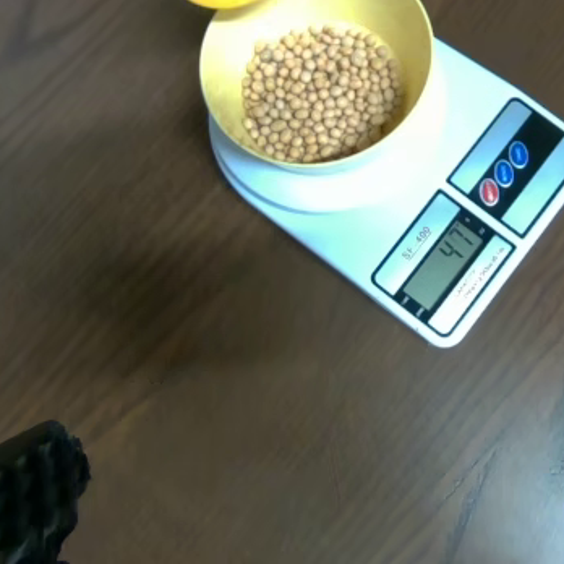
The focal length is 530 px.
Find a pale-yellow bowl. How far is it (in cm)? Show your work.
Position in the image: (378, 5)
Edge pixels: (201, 76), (428, 76)
Apparent size = 428 − 201 = 227 px
Real size ≈ 11.7 cm
Depth = focal length × real size ÷ apparent size = 530 × 11.7 ÷ 227 = 27.3 cm
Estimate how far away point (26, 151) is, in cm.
36.7
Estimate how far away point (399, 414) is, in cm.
30.2
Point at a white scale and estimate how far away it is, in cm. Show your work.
Position in the image: (423, 222)
Edge pixels: (318, 254), (465, 58)
Apparent size = √((465 − 318)² + (254 − 58)²) = 245 px
Real size ≈ 14.9 cm
Depth = focal length × real size ÷ apparent size = 530 × 14.9 ÷ 245 = 32.2 cm
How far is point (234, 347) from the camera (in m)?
0.32
